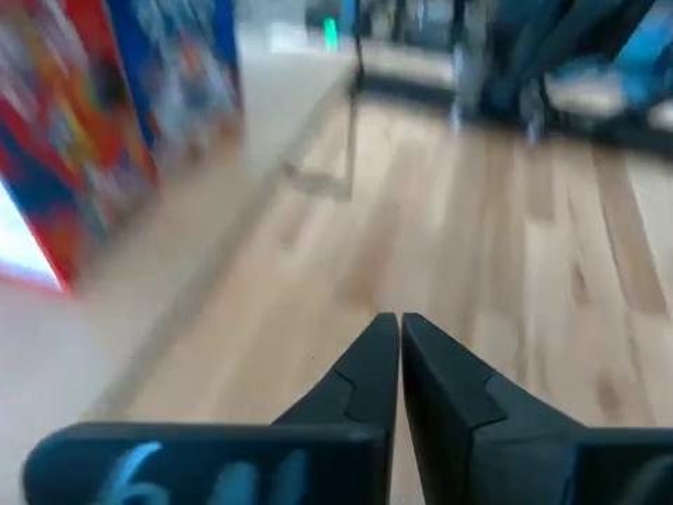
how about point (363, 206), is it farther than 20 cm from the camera yes
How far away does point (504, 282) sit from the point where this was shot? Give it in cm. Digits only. 42.4
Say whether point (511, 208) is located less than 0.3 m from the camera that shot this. no
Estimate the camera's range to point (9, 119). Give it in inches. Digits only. 6.2
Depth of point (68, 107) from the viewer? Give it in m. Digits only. 0.179
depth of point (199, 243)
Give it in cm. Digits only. 23.4
